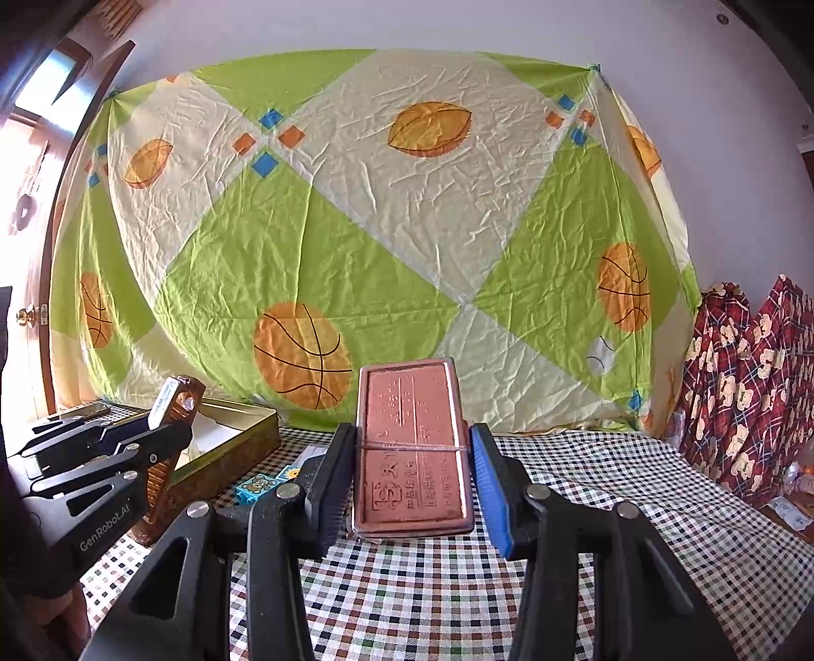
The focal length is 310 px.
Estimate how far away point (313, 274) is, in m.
0.423
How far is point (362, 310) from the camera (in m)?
0.433
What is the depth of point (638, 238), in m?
0.440
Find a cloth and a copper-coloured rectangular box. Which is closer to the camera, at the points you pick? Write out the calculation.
Cloth: pixel (442, 597), depth ≈ 17.2 cm
Copper-coloured rectangular box: pixel (411, 485), depth ≈ 10.0 cm
Depths: 10.0 < 17.2
Closer to the camera: copper-coloured rectangular box
